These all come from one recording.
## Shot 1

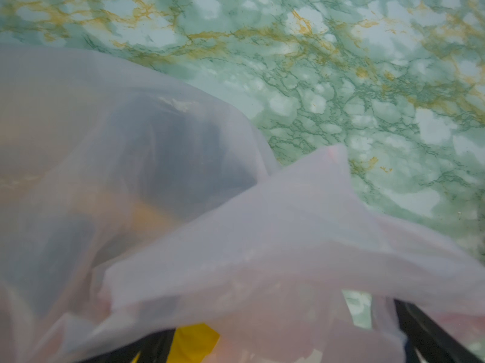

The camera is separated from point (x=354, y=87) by 21.3 centimetres.
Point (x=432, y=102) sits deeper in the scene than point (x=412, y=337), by 14.1 centimetres.
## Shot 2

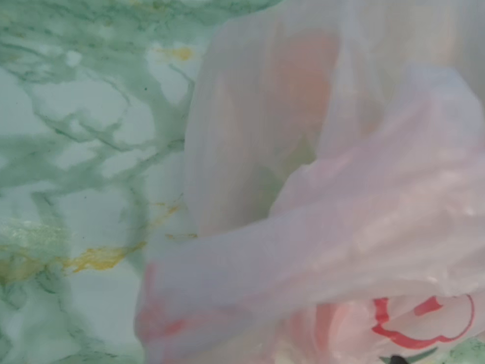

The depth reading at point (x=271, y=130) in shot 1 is 21.0 centimetres.
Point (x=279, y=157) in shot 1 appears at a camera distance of 20.5 centimetres.
